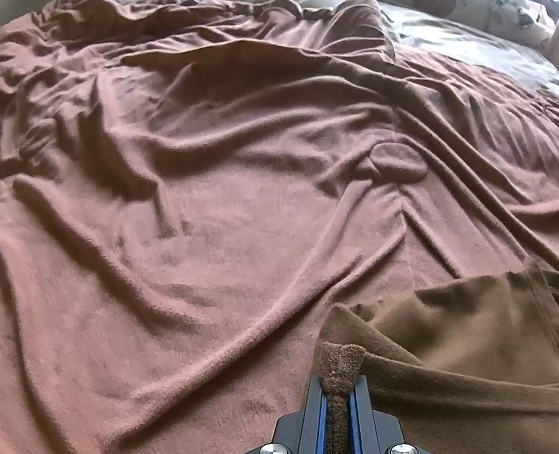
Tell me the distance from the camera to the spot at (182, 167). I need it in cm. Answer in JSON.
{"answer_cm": 27.9}

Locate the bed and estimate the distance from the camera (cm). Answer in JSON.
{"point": [163, 243], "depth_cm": 22.5}

